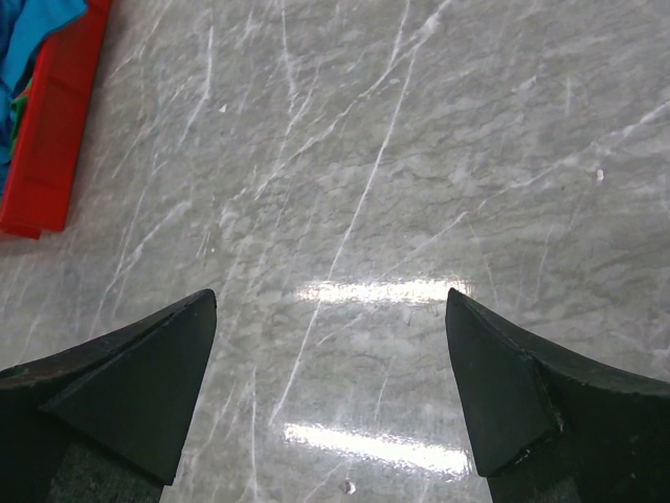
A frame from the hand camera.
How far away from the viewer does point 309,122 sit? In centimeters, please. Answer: 38.0 centimetres
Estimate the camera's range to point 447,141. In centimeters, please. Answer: 30.6 centimetres
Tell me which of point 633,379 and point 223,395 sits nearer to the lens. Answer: point 633,379
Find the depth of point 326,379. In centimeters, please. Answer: 31.3 centimetres
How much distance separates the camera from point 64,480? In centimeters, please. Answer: 7.2 centimetres
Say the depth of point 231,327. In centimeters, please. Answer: 37.1 centimetres
